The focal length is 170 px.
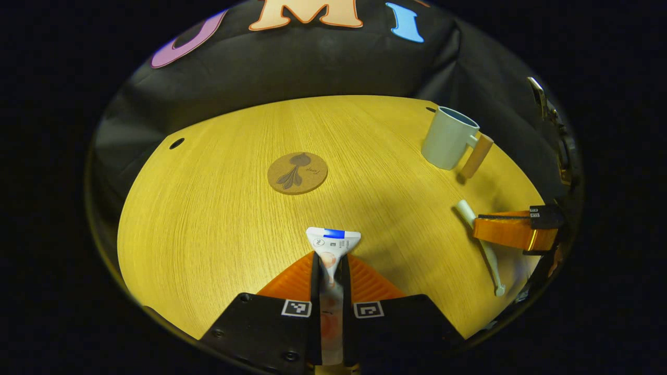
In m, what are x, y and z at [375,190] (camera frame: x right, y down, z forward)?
(0.053, 0.001, 0.203)

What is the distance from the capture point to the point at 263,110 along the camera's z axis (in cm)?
39.4

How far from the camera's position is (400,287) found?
12.2cm

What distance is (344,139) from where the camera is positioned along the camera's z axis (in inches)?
11.16

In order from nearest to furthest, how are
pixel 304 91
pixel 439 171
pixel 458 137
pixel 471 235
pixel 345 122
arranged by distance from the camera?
pixel 471 235
pixel 458 137
pixel 439 171
pixel 345 122
pixel 304 91

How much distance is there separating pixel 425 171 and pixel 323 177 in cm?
16.1

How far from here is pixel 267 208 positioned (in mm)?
183

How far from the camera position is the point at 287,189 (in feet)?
0.653

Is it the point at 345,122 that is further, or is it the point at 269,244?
the point at 345,122

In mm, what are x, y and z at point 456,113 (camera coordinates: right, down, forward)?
(204, -144, 191)

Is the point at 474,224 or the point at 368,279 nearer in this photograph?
the point at 368,279

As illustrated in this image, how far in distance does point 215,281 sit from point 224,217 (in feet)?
0.290

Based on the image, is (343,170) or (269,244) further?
(343,170)

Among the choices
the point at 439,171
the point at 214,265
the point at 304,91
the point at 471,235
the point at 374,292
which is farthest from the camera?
the point at 304,91

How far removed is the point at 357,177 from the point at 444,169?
0.164m

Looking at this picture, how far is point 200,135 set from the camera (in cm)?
30.4

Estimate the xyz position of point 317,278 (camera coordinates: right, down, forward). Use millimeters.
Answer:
(-10, 67, 95)

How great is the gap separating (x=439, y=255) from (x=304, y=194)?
0.178 metres

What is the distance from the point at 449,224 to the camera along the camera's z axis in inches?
6.58

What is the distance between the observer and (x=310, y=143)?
0.895ft

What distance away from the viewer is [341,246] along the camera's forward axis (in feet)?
0.439

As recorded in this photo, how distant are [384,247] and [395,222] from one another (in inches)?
1.44

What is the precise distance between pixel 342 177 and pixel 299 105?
0.332 metres
